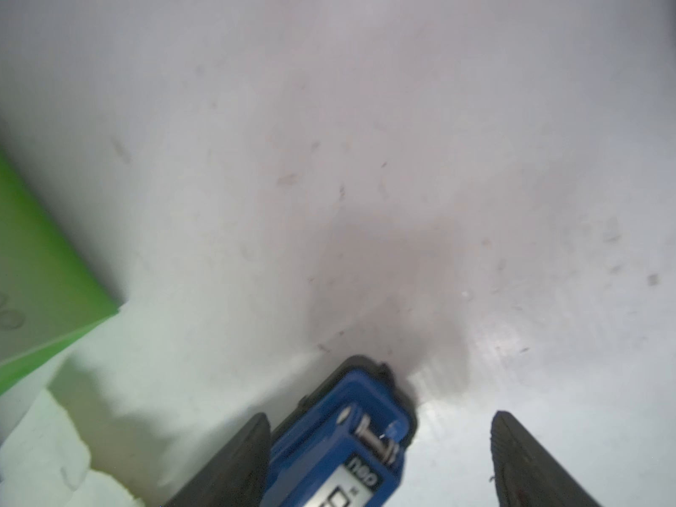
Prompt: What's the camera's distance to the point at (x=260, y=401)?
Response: 12.3 cm.

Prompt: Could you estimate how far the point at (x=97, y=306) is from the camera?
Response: 11.8 cm.

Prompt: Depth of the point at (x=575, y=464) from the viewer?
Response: 10.7 cm.

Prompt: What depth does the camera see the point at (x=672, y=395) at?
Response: 9.7 cm.

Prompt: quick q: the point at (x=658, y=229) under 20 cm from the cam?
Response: Yep.

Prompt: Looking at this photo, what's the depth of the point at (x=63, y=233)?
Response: 12.4 cm.

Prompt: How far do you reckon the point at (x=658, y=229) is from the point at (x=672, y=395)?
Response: 6.1 cm.

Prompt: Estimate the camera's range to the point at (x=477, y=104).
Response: 9.5 cm.

